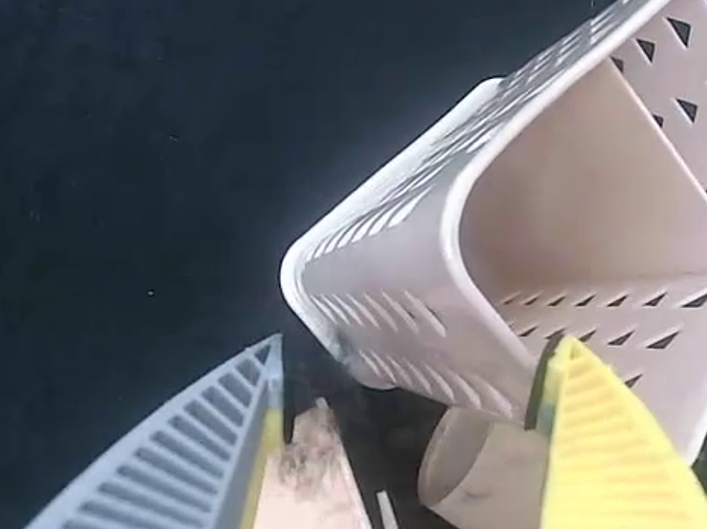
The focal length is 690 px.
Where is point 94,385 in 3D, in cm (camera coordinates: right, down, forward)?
(-9.1, 4.3, 24.5)

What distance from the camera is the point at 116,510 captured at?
0.086 meters

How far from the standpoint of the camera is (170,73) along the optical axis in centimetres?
25.5

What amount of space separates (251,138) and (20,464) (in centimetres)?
14.0

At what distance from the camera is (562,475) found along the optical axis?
9.3cm

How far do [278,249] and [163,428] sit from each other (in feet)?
0.543

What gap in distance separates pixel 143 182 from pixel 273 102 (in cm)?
5.8

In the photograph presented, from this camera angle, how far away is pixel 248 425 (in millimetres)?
105

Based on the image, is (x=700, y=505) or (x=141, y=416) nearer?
(x=700, y=505)

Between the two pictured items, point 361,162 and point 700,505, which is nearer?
point 700,505

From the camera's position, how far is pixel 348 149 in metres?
0.273

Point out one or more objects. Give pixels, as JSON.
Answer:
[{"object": "basket", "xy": [580, 203]}]

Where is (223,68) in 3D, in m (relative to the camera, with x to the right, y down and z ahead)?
(-0.049, -0.074, 0.261)

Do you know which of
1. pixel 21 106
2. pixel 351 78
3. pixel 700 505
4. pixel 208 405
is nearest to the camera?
pixel 700 505

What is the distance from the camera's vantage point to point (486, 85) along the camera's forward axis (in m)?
0.283

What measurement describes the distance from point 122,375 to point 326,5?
0.161 meters

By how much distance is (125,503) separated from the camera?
87 mm

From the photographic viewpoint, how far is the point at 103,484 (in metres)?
0.090
